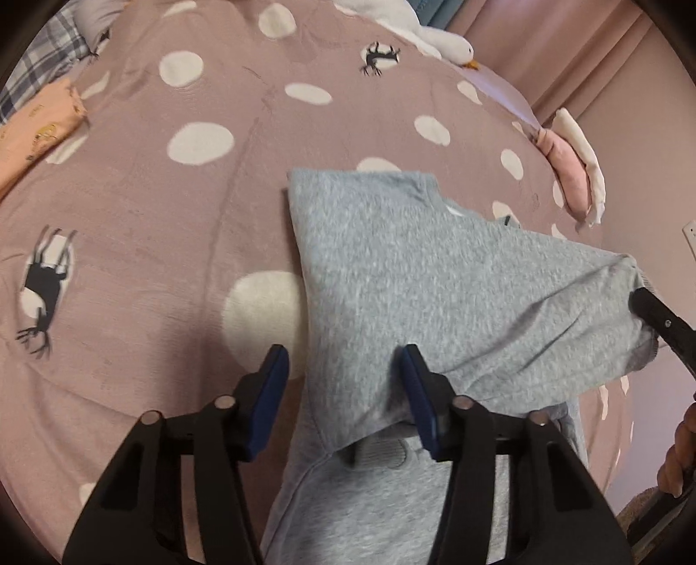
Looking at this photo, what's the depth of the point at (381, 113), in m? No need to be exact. Estimated at 0.33 m.
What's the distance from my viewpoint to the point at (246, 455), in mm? Somewhere near 63 mm.
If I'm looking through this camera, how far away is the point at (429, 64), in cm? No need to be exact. It's about 37 cm away.
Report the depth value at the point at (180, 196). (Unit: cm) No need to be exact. It's about 17 cm away.
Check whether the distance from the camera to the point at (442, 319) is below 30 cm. yep
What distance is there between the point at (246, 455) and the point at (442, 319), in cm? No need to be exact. The distance is about 12 cm.
